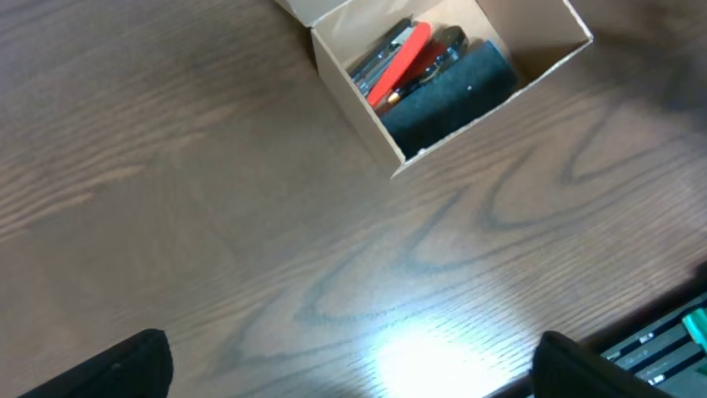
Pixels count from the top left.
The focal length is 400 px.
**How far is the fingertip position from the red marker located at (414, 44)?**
371 millimeters.

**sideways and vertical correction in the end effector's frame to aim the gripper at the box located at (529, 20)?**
169 millimeters right and 70 millimeters up.

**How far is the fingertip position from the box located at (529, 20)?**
386 millimeters.

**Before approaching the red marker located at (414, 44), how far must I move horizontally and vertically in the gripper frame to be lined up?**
66 millimeters right and 47 millimeters up.

